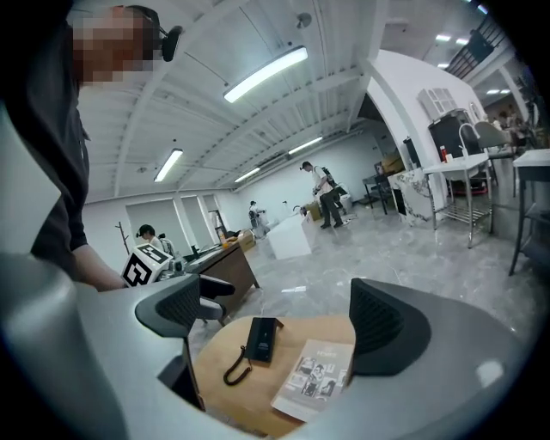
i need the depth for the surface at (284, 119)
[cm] 264.5 cm
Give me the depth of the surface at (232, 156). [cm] 358.8 cm
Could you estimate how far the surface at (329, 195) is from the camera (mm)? 2869 mm
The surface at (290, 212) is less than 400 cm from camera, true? no
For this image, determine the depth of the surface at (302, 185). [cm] 490.2 cm
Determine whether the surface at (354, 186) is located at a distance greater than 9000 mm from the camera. no
